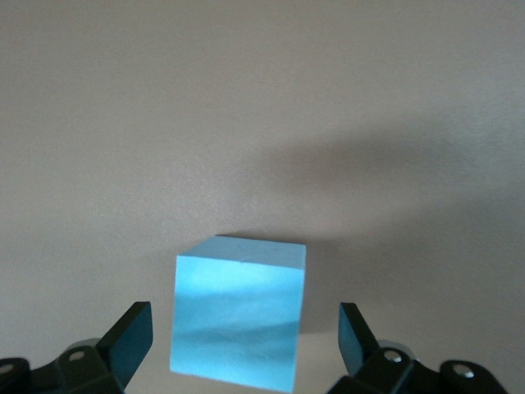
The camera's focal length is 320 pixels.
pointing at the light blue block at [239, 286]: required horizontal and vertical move 1 millimeter to the left, 24 millimeters up
